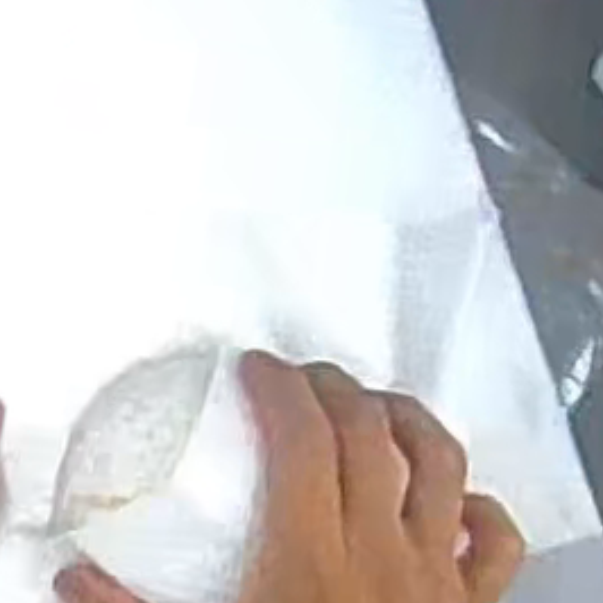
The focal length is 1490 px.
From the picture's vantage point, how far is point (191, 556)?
43.9cm

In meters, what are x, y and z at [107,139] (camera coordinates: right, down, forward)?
(-0.067, -0.056, 0.509)

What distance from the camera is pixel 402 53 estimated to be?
0.496 metres

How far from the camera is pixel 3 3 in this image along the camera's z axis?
0.504m

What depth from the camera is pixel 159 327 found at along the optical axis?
0.506 m

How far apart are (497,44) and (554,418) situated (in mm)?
129

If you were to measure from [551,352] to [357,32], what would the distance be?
126 mm

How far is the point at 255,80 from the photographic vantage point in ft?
1.662

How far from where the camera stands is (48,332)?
505 millimetres

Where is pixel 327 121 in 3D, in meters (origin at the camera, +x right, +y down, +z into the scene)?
(0.009, -0.061, 0.503)

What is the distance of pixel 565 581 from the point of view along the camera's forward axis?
0.479 metres

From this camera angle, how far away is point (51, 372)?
0.502m

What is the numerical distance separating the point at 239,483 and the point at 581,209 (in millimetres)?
152

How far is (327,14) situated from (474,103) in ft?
0.193

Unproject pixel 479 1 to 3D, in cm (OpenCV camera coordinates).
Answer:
(6.1, -10.4, 50.7)

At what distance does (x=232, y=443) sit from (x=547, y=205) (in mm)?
141

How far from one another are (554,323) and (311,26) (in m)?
0.129

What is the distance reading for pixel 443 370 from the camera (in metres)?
0.481
